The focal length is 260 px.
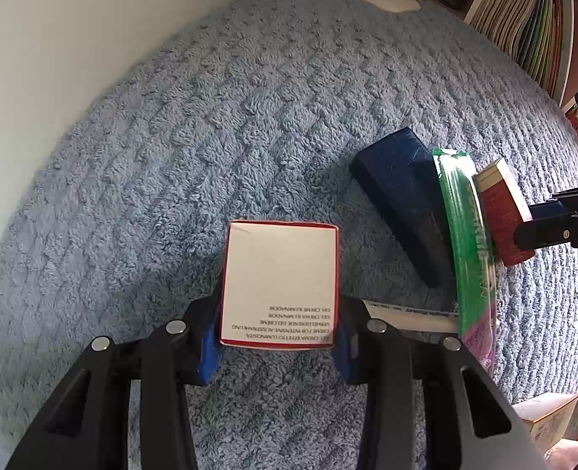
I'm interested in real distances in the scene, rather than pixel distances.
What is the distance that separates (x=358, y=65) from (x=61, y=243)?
25.5 centimetres

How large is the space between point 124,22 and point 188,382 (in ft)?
0.84

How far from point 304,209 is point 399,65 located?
6.78 inches

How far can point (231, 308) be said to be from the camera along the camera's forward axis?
82 millimetres

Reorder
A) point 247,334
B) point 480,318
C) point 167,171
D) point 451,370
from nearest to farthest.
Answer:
point 451,370, point 247,334, point 480,318, point 167,171

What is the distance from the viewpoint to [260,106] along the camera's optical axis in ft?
0.50

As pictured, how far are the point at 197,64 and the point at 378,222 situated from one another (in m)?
0.17

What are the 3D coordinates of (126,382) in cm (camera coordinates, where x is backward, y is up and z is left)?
(-6.2, -4.9, 5.2)

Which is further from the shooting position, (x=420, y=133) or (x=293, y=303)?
(x=420, y=133)

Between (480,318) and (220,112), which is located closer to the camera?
(480,318)

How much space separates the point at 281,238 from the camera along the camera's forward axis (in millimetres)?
89

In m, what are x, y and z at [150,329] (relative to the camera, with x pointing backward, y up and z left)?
(-0.111, -0.049, 0.069)

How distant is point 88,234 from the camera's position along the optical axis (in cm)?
12.0

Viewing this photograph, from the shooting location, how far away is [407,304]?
12.5 cm

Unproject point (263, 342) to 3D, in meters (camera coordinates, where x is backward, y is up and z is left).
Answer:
(-0.079, -0.035, 0.008)

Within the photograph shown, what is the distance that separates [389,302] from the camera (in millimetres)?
124

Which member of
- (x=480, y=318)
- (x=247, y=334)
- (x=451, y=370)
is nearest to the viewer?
(x=451, y=370)

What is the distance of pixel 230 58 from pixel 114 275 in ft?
0.58

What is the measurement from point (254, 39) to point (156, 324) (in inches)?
8.86

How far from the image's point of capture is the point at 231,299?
8.3 cm

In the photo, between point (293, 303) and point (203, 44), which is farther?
point (203, 44)

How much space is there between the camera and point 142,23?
0.466ft

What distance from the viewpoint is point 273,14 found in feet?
0.62
